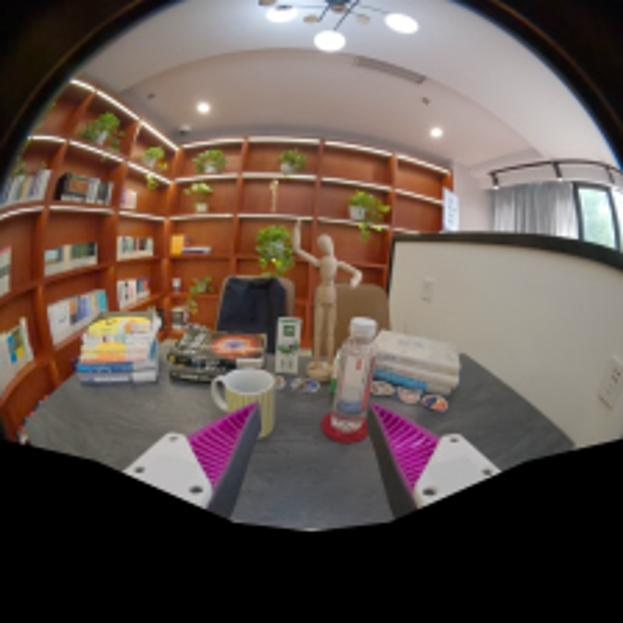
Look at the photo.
If I'm looking through this camera, how far away is the wooden mannequin at pixel (x=326, y=287)? In mm, please. Leave out the unit. Answer: 521
Pick the farther one: point (x=429, y=221) or the grey table at pixel (x=301, y=468). Answer: point (x=429, y=221)
What's the depth of point (x=404, y=390) in this frame? In mm, please. Leave out the unit. Answer: 508
Point (x=271, y=198) is how far from the camera? In mm, please. Leave out the unit. Answer: 2330
I wonder if point (x=165, y=243) is further away from the camera than point (x=490, y=451). Return a boolean. Answer: true
Can you tell how far point (x=460, y=332) is from the camera? In mm, please. Leave out the unit. Answer: 782
I want to know how far point (x=260, y=451) is from point (x=490, y=451). In mm, please. Leave out the unit. Answer: 401
what is distance between the grey table at pixel (x=301, y=468) and the wooden mannequin at pixel (x=326, y=287)
In mm, please. Leave out the unit. Answer: 359
